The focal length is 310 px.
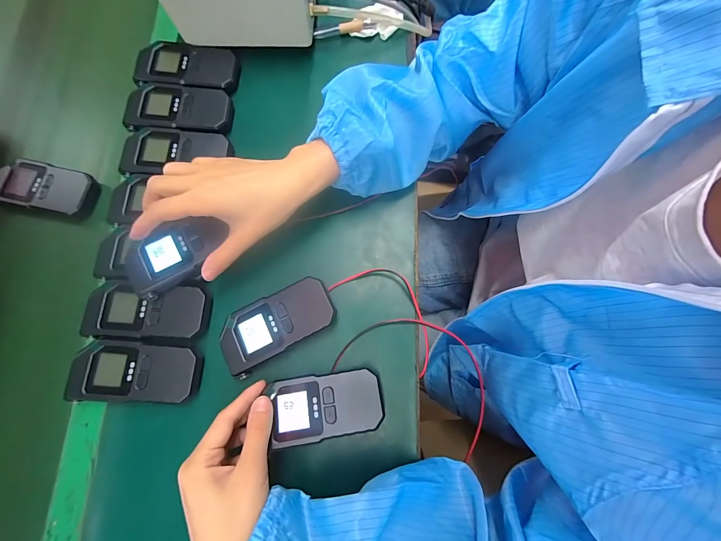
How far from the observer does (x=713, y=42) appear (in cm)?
15.3

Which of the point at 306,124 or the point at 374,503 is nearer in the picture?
the point at 374,503

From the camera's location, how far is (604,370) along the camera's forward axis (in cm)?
19.4

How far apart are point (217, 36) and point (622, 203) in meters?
0.445

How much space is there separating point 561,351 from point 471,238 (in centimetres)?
27.6

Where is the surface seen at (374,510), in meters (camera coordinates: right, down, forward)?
(0.010, 0.178, 0.232)

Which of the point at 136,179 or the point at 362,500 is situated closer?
the point at 362,500

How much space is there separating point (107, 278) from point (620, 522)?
446 millimetres

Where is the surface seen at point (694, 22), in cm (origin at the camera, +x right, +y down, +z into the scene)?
(16.8, -12.5, 15.7)

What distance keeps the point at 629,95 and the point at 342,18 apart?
334 mm

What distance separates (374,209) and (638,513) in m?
0.303

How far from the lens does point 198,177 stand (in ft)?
0.921

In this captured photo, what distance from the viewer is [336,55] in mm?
405

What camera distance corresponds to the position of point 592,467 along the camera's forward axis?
185 mm

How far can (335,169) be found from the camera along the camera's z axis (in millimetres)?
295

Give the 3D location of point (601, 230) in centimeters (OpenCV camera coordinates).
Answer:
(19.0, -3.2, 24.7)

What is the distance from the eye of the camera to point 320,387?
287 mm

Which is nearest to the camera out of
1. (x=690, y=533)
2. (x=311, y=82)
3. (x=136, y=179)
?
(x=690, y=533)

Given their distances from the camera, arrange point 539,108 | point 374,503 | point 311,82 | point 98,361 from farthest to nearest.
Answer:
1. point 311,82
2. point 98,361
3. point 539,108
4. point 374,503

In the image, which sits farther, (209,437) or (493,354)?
(493,354)

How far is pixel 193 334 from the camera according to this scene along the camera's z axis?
1.018ft

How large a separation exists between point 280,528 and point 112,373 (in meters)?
0.212

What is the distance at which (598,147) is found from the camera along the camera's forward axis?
224 millimetres
